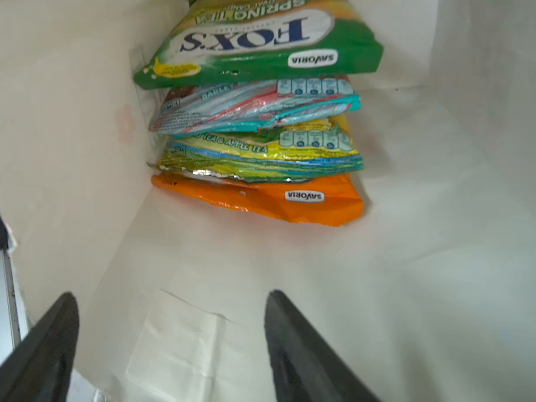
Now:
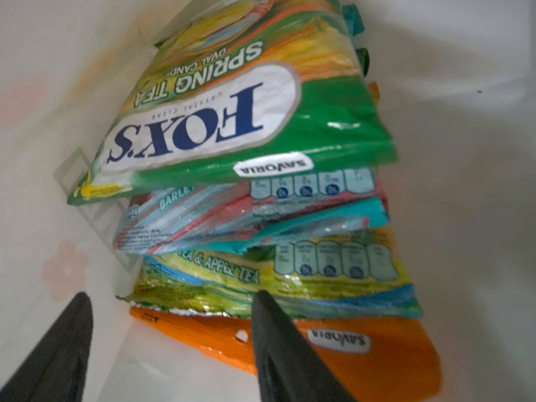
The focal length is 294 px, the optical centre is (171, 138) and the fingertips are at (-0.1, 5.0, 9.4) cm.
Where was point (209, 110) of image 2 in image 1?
[265, 30]
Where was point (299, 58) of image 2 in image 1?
[331, 8]
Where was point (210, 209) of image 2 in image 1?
[245, 99]
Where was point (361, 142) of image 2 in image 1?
[370, 46]
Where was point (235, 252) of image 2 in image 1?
[256, 129]
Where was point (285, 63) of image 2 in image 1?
[323, 9]
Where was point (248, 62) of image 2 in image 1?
[294, 7]
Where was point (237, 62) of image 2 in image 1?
[286, 6]
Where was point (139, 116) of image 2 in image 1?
[203, 28]
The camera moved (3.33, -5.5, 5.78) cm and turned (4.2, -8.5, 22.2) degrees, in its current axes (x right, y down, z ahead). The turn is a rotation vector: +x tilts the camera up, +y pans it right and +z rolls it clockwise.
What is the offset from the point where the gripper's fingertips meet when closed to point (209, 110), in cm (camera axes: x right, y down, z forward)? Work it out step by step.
Match in image 1: (265, 30)
Lens distortion: small, but non-square pixels can throw off triangulation
Estimated depth: about 11.8 cm
Right of the camera = (x - centre x) * depth / focal length = (209 - 171) * 11.8 / 294 = 1.5 cm
Down from the camera = (y - centre y) * depth / focal length = (110 - 138) * 11.8 / 294 = -1.1 cm
From the fingertips = (right, down, depth) - fingertips = (1.5, -1.1, 11.8) - (-0.1, 5.0, 9.4) = (1.6, -6.1, 2.4) cm
Between the fingers? no
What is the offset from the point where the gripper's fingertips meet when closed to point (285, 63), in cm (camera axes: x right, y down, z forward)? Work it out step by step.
Match in image 1: (323, 9)
Lens distortion: small, but non-square pixels can throw off triangulation
Estimated depth: about 10.7 cm
Right of the camera = (x - centre x) * depth / focal length = (285 - 171) * 10.7 / 294 = 4.1 cm
Down from the camera = (y - centre y) * depth / focal length = (63 - 138) * 10.7 / 294 = -2.7 cm
From the fingertips = (right, down, depth) - fingertips = (4.1, -2.7, 10.7) - (-0.1, 5.0, 9.4) = (4.2, -7.7, 1.3) cm
Between the fingers? no
